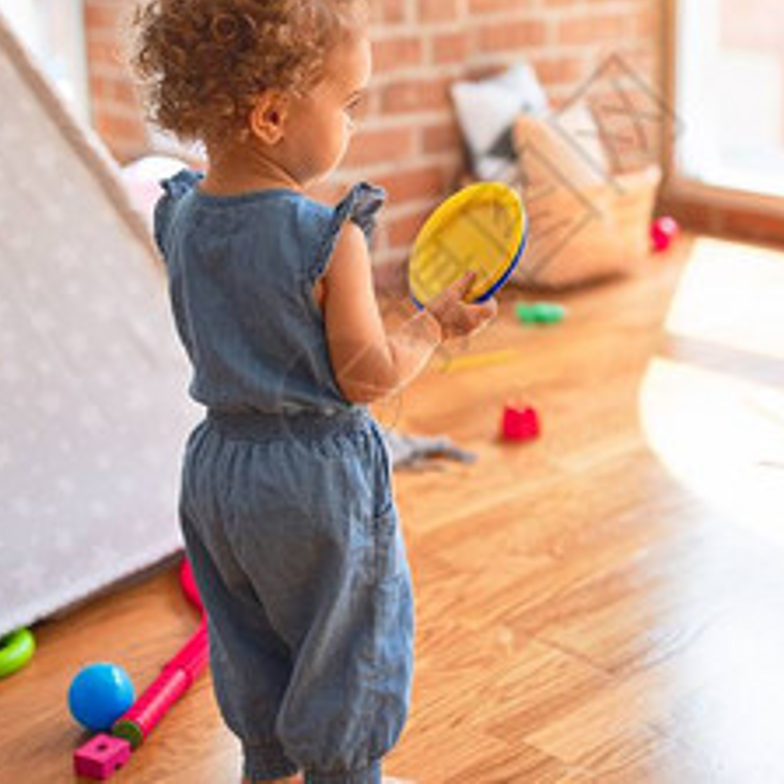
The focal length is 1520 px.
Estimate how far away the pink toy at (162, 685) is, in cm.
153.7
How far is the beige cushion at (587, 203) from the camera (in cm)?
305.3
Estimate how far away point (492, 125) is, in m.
3.064
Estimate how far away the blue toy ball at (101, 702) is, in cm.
148.7
